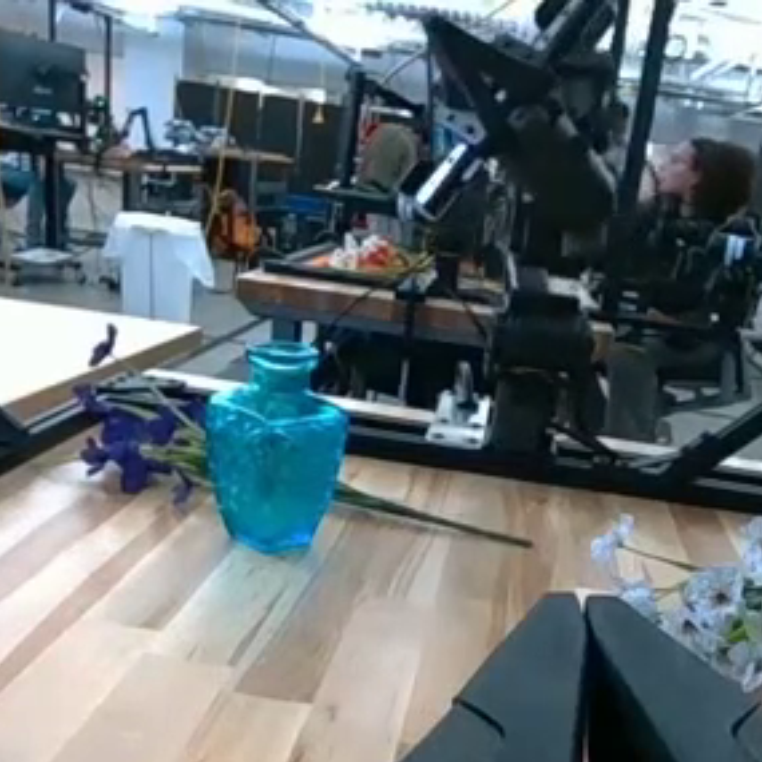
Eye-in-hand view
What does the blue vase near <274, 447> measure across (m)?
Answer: 0.082 m.
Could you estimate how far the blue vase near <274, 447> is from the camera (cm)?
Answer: 51.1 cm.
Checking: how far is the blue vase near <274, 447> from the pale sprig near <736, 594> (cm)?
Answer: 27.6 cm.
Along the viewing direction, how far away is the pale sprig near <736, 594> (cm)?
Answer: 44.9 cm.
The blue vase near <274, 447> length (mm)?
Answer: 133 mm.
